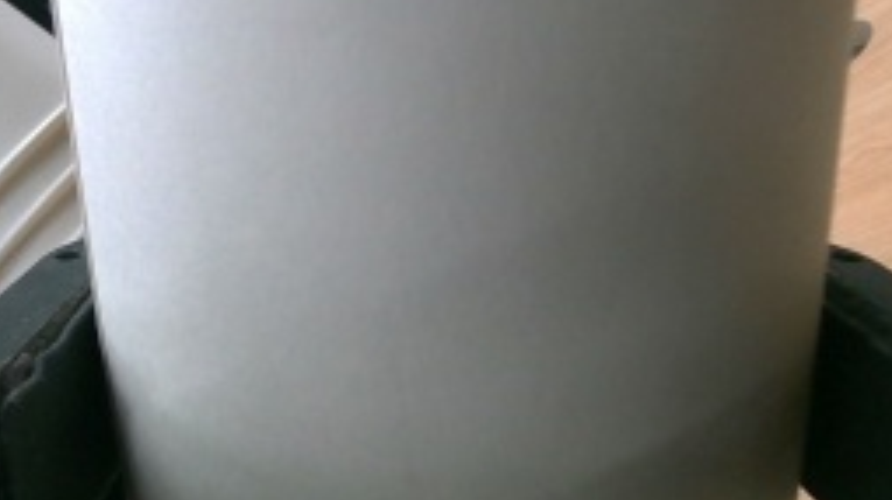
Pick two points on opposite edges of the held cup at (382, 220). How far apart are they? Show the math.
True size ≈ 6.6 cm
Opposite edges: (89, 220), (827, 220)
Apparent size = 827 − 89 = 738 px
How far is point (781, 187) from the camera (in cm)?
6.1
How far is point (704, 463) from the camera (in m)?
0.066
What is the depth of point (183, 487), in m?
0.071
